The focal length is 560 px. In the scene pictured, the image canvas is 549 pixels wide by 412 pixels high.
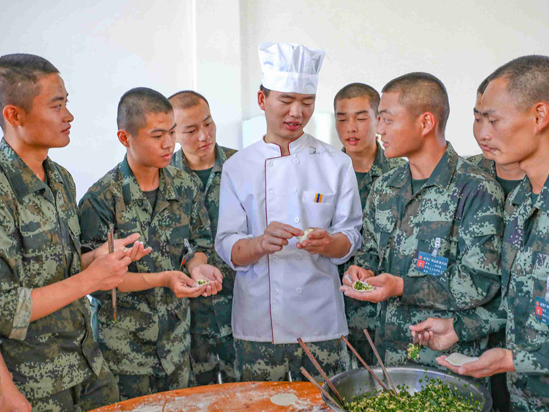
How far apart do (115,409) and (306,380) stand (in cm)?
96

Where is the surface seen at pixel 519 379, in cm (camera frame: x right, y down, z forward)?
(70, 49, 158)

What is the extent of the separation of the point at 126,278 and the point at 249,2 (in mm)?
3237

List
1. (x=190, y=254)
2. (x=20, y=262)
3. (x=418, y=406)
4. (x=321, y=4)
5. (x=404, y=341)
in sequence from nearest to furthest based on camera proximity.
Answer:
(x=418, y=406) < (x=20, y=262) < (x=404, y=341) < (x=190, y=254) < (x=321, y=4)

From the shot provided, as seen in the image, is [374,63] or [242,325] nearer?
[242,325]

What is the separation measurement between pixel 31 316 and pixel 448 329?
1.26m

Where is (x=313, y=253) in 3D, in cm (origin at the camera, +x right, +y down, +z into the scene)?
(16, 19, 228)

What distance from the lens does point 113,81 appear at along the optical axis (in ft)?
13.9

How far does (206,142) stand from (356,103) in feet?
2.92

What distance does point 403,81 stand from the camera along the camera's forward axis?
2.26 meters

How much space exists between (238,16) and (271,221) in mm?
2690

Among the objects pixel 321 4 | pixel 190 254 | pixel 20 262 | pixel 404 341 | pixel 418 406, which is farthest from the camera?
pixel 321 4

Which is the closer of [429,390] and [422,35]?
[429,390]

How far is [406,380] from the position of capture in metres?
1.60

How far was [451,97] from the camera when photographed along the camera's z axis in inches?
230

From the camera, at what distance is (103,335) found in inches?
91.7

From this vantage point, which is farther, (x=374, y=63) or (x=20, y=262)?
(x=374, y=63)

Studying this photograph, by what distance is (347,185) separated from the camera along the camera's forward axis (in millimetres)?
2455

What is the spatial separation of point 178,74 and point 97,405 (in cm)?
308

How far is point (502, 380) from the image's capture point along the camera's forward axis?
211cm

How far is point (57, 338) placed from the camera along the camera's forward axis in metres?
1.83

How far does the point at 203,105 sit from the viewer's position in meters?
3.32

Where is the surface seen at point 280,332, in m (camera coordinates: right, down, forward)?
(0.02, 0.52, 2.30)
